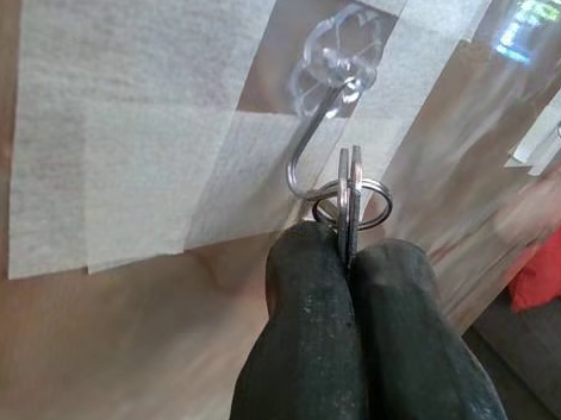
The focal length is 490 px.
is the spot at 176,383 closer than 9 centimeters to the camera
no
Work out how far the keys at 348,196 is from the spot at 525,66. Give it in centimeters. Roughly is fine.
11 centimeters
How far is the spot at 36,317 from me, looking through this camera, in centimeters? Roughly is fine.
9 centimeters
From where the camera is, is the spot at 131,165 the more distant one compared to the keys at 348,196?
no
